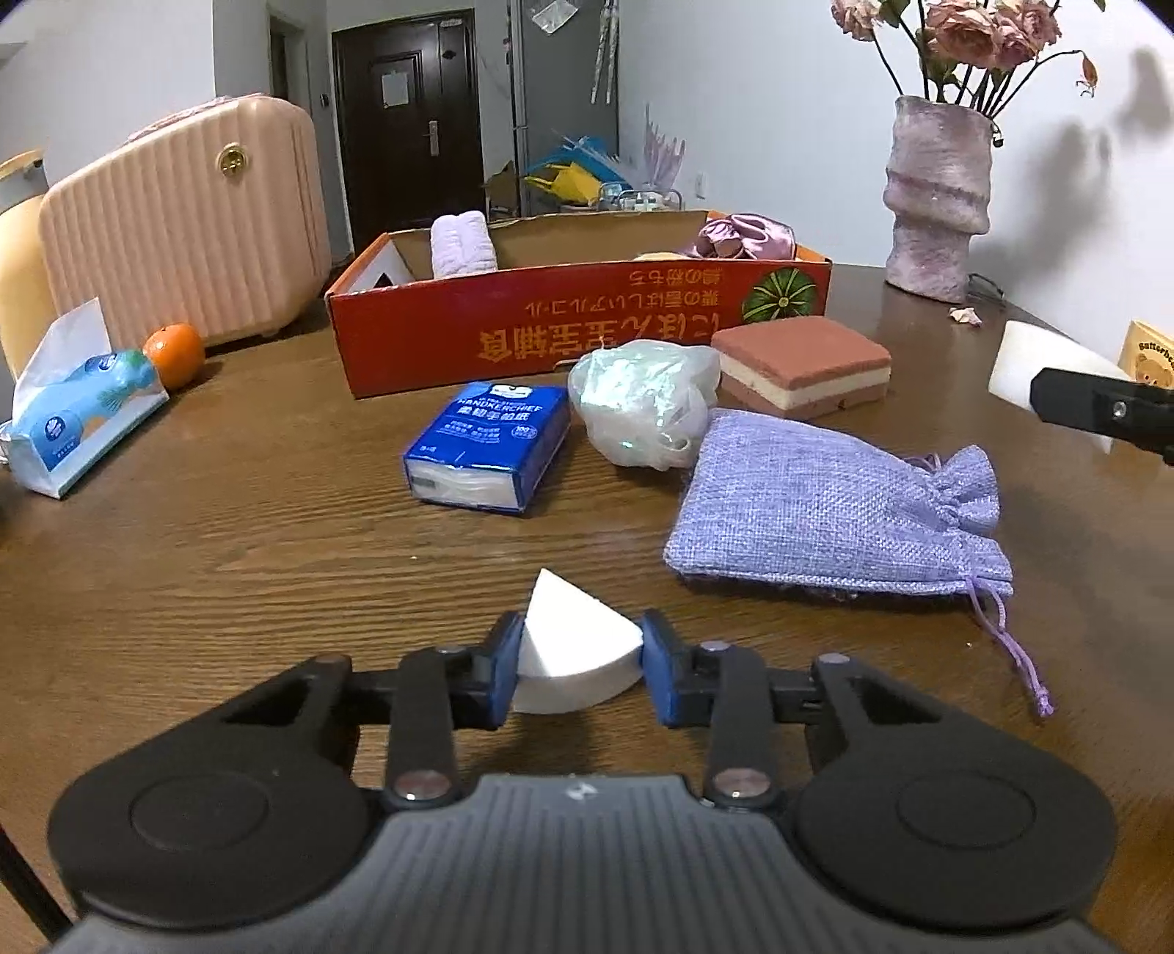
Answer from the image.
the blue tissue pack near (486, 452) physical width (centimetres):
6.1
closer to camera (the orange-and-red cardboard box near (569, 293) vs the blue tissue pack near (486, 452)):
blue tissue pack
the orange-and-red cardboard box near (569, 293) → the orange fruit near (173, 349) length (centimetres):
33.5
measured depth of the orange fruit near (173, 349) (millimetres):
351
